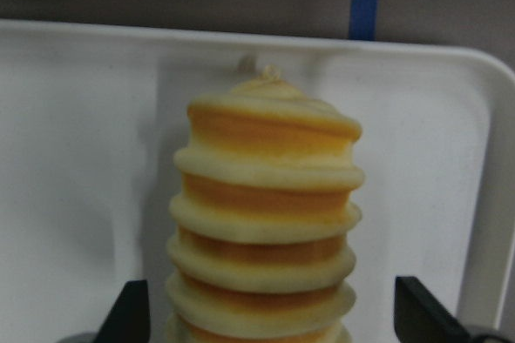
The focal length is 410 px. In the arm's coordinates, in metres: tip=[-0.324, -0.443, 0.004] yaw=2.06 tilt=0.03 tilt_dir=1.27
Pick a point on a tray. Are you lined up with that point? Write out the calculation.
Tray: at (73, 120)
Spot straight below the gripper: (268, 287)
Gap right in the picture ~ -0.074 m
Gap up in the picture ~ 0.068 m
Picture right, in the arm's axes = (cos(yaw), sin(yaw)) = (cos(2.06), sin(2.06)) = (-0.470, 0.883)
Picture up, in the arm's axes = (-sin(yaw), cos(yaw)) = (-0.883, -0.470)
Move = gap right * picture right + gap up * picture up = -0.074 * (-0.470, 0.883) + 0.068 * (-0.883, -0.470) = (-0.025, -0.097) m
Goal = tip + move = (-0.324, -0.443) + (-0.025, -0.097) = (-0.349, -0.540) m
Distance to move = sqrt((-0.025)**2 + (-0.097)**2) = 0.100 m
Lined up (within 0.02 m)? 0.100 >= 0.02, so no
